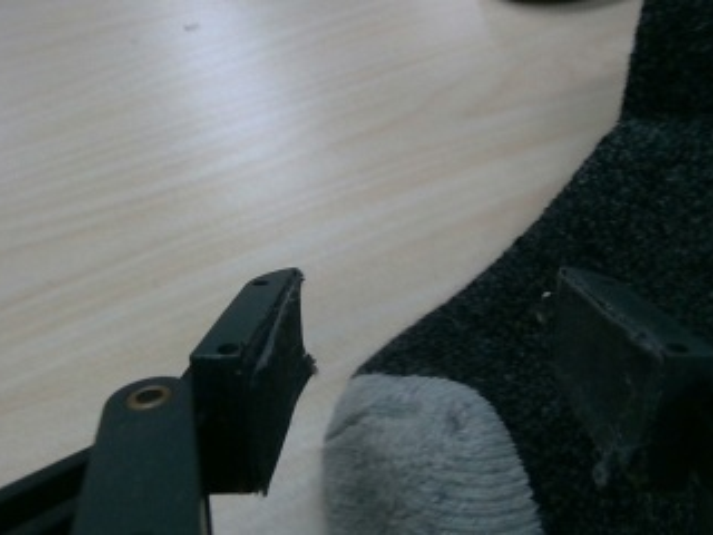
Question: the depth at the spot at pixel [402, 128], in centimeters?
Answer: 21.3

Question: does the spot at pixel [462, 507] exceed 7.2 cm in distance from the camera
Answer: yes

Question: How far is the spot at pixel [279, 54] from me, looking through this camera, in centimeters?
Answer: 26.0

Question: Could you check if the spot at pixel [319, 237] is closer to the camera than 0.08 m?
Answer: no

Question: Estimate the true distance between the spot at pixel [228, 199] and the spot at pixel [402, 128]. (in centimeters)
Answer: 8.1

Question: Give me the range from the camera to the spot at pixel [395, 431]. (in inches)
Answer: 4.2

